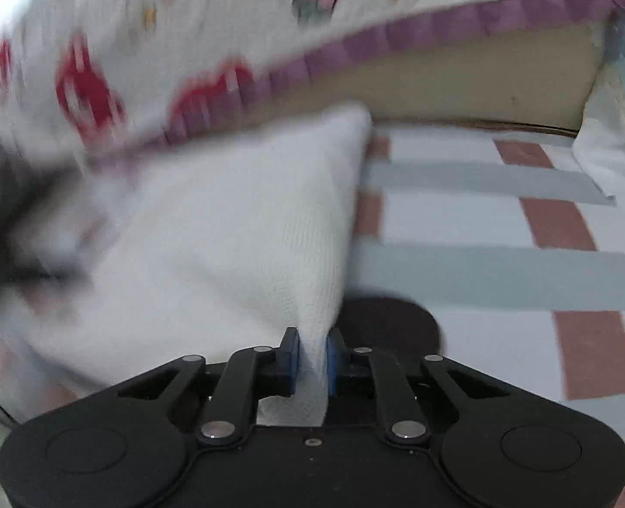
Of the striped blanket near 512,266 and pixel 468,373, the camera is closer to pixel 468,373.
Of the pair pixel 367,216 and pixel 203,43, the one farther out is pixel 203,43.
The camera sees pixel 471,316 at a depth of 19 cm.
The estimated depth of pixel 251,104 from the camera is 46 cm.
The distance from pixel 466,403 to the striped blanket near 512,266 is 19 cm.
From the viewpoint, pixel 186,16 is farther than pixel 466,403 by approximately 31 cm.
